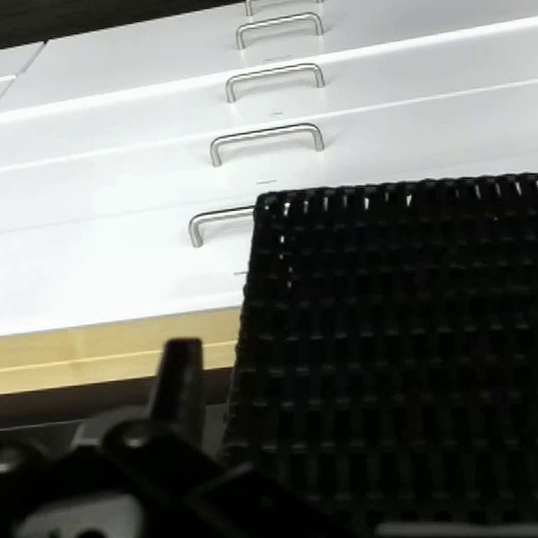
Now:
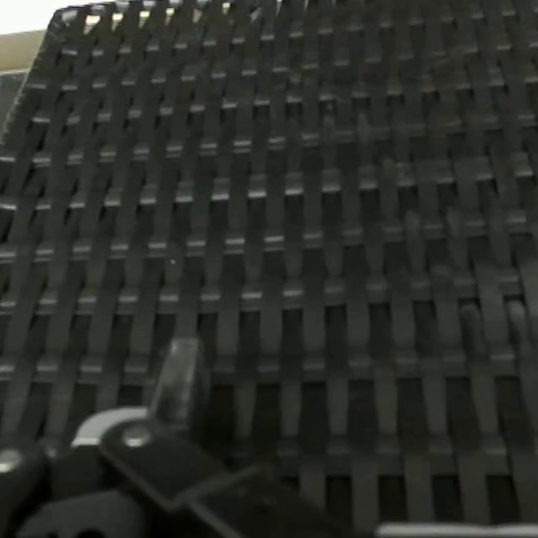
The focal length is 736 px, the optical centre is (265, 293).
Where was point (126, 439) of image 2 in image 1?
on the gripper
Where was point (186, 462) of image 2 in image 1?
on the gripper
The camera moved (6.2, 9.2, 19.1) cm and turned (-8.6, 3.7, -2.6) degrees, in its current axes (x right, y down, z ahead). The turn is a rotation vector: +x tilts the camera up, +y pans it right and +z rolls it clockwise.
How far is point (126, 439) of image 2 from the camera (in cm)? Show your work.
Same point in image 1: it moves with the camera, so can't triangulate
Depth by eye ≈ 11.3 cm
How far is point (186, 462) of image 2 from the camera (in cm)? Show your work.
Same point in image 1: it moves with the camera, so can't triangulate
Depth by eye ≈ 10.9 cm
